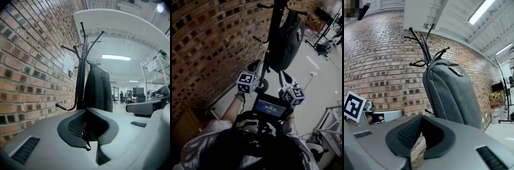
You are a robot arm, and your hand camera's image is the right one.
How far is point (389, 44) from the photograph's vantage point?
25.22 inches

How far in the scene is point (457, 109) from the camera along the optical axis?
5.82 inches

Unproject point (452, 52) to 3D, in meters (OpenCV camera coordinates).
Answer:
(0.462, -0.649, 1.028)

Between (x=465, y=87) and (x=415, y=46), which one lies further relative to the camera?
(x=415, y=46)

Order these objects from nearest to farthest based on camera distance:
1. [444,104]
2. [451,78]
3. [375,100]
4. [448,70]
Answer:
[444,104], [451,78], [448,70], [375,100]

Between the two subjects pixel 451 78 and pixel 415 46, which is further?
pixel 415 46

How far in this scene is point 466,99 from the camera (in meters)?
0.16

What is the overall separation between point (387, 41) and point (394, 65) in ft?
1.74

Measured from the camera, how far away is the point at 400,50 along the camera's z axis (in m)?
0.67

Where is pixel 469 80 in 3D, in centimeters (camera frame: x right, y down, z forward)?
(17.4, -1.8, 22.1)

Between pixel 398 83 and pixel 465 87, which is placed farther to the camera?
pixel 398 83

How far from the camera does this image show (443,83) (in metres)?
0.17

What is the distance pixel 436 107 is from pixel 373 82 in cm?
70.4

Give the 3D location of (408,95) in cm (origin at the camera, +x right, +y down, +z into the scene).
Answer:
(-21.0, 10.7, 56.7)

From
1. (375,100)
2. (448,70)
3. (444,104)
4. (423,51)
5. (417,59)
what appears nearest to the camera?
(444,104)

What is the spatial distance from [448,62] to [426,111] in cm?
35.8

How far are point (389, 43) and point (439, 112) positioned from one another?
1063 mm

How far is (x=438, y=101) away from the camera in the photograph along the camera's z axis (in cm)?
16.1

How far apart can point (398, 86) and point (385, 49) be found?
57.9cm

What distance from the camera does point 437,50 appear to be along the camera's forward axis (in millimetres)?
894

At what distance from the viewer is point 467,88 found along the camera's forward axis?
0.18 metres

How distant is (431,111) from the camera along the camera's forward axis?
600 mm

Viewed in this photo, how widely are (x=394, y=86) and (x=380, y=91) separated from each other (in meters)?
0.15
